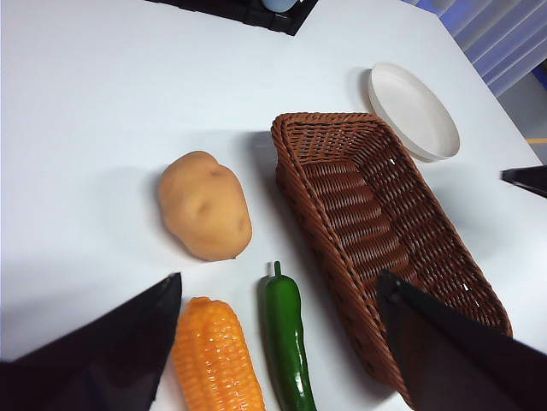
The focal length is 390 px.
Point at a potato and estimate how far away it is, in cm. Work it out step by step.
Position in the image: (200, 193)
Edges: (190, 152), (216, 259)
Size in pixels = √((216 − 190)² + (259 − 152)²) = 110 px
Real size ≈ 9.0 cm
Depth = focal length × real size ÷ size in pixels = 390 × 9.0 ÷ 110 = 31.9 cm
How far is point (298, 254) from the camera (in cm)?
39.0
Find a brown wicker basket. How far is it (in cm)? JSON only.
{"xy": [369, 214], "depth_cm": 45.8}
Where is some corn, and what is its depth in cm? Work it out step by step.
Position in the image: (209, 354)
Edges: (176, 370), (247, 348)
Size in pixels = √((247 − 176)² + (370 − 348)²) = 74 px
Real size ≈ 4.7 cm
Depth = focal length × real size ÷ size in pixels = 390 × 4.7 ÷ 74 = 24.8 cm
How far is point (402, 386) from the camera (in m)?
0.292
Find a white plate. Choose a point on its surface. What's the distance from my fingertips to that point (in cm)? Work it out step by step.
Where the fingertips would meet: at (279, 284), depth ≈ 13.3 cm
White plate: at (402, 98), depth ≈ 69.7 cm
Forward = object depth − fingertip depth = 69.7 − 13.3 = 56.4 cm
Right of the fingertips ≈ 21.8 cm
Down from the fingertips ≈ -21.9 cm
Straight-line distance = √(forward² + right² + down²) = √(56.4² + 21.8² + (-21.9)²) = 64.3 cm
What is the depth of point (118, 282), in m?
0.290
